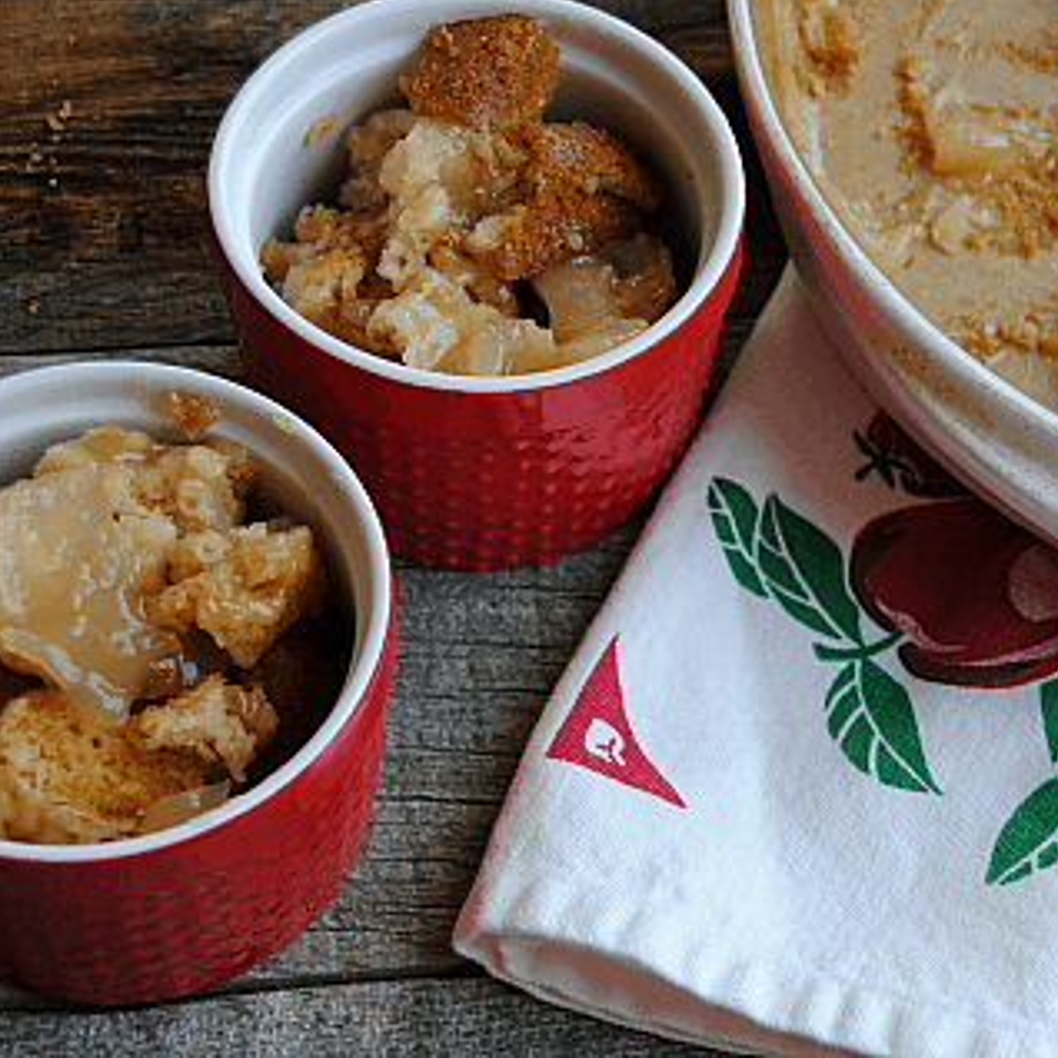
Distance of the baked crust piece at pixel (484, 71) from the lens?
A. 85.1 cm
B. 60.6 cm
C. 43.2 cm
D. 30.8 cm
C
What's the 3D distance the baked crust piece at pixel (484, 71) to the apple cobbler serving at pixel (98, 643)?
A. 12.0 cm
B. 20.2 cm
A
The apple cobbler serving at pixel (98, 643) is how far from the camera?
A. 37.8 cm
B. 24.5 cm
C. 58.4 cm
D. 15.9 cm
A
